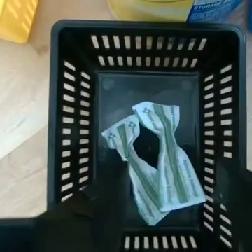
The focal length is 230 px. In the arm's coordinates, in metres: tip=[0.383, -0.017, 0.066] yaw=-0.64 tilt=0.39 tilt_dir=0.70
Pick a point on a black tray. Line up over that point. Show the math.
Black tray: pixel (68, 161)
Spot straight below the gripper: (157, 156)
Offset right in the image ≈ -0.058 m
Offset up in the image ≈ -0.001 m
Image right, in the arm's axes = (cos(yaw), sin(yaw)) = (cos(-0.64), sin(-0.64)) = (0.802, -0.597)
Image up, in the arm's axes = (-sin(yaw), cos(yaw)) = (0.597, 0.802)
Move = offset right × image right + offset up × image up = -0.058 × (0.802, -0.597) + (-0.001) × (0.597, 0.802) = (-0.047, 0.034) m
Target = tip + move = (0.383, -0.017) + (-0.047, 0.034) = (0.336, 0.017) m
Length of the move = √((-0.047)² + 0.034²) = 0.058 m
Lined up already (within 0.02 m)? 0.058 ≥ 0.02, so no
